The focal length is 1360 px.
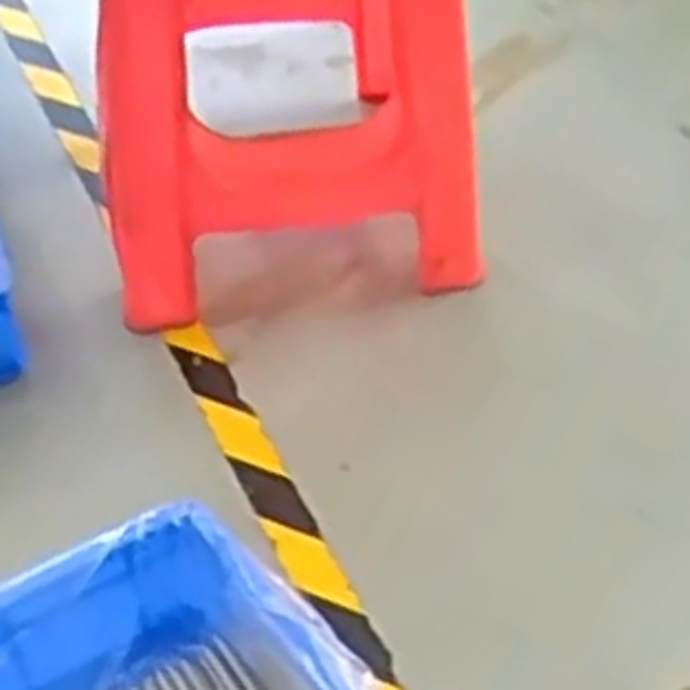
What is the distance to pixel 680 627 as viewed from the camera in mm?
1147

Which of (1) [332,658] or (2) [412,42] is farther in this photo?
(2) [412,42]

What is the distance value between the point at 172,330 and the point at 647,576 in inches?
20.91

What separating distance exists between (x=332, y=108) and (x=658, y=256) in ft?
1.842

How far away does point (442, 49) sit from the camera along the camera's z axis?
1309 millimetres

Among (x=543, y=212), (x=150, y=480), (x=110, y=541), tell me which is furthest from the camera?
(x=543, y=212)

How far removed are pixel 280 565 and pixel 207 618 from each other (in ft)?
0.414

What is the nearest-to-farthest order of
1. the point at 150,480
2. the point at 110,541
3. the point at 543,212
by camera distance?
the point at 110,541 → the point at 150,480 → the point at 543,212

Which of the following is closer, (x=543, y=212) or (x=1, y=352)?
(x=1, y=352)

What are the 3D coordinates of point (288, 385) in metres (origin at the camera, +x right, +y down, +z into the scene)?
(-0.053, 0.039, 1.308)

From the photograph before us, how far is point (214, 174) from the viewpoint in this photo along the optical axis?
51.51 inches

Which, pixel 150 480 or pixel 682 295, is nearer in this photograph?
pixel 150 480

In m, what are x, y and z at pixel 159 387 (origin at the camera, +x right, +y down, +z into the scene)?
(-0.175, 0.040, 1.299)

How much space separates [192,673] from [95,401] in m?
0.369

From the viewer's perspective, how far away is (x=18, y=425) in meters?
1.302

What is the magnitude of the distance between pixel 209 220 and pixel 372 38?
49.5 cm

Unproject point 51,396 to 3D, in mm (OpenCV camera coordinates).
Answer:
(-277, 49, 1311)

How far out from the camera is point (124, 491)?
1.263 m

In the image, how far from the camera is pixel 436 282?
1388 millimetres

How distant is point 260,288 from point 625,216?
43.2 centimetres

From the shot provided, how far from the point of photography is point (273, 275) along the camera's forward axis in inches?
54.59

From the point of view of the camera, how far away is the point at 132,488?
1.259m

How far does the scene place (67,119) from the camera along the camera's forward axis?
1.731 meters
